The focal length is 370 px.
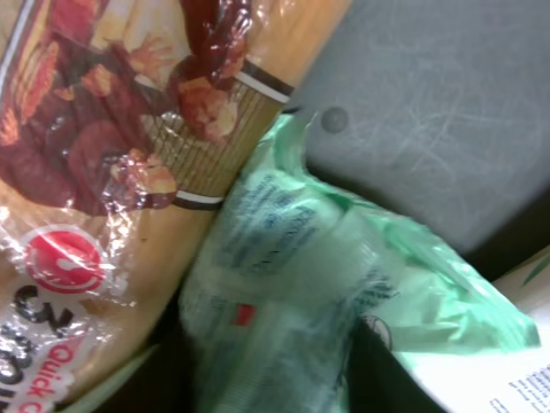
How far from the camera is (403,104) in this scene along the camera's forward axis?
0.10 meters

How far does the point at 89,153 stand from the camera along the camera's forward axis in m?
0.07

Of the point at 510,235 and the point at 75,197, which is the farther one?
the point at 510,235

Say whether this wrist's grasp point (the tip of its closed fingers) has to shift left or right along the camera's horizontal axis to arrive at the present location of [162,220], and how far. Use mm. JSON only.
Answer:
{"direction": "left", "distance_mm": 21}

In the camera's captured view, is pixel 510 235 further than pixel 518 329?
Yes

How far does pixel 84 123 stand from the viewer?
71 mm

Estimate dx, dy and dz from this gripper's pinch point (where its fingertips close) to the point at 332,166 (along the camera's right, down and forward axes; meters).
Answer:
(0.020, -0.045, 0.007)

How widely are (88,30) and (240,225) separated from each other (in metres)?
0.05

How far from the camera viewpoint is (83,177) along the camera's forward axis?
0.07 m

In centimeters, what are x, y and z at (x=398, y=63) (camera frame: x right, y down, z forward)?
(3.0, -3.5, 9.3)

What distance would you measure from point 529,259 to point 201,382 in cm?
9.1

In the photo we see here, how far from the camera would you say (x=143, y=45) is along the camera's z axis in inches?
2.63

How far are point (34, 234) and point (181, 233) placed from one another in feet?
0.10

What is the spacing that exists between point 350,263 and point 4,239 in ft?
0.25

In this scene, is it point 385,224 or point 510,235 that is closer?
point 385,224

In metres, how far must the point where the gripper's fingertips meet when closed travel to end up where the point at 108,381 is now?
0.04

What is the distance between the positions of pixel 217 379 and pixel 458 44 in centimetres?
9.7

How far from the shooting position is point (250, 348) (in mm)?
84

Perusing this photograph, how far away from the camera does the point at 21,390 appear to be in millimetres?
93

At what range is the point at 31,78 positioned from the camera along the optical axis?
0.223 ft

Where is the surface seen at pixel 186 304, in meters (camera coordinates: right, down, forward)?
(-0.021, 0.024, 0.089)

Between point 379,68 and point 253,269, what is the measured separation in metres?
0.06

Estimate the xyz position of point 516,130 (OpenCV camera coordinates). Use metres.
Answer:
(0.062, -0.019, 0.096)

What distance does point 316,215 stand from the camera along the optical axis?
0.08 metres
